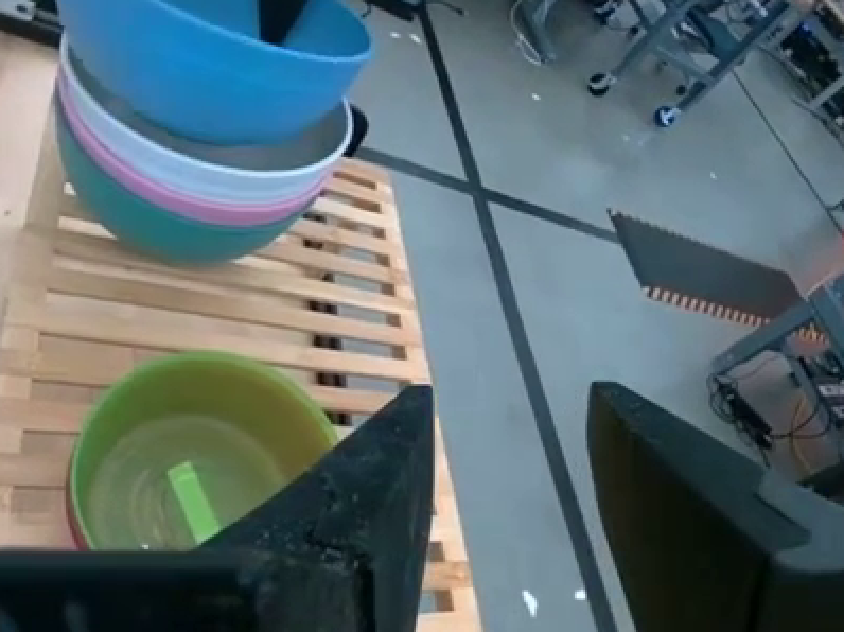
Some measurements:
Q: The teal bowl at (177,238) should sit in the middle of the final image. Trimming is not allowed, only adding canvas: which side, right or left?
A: left
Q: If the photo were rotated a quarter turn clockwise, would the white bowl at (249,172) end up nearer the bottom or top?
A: top
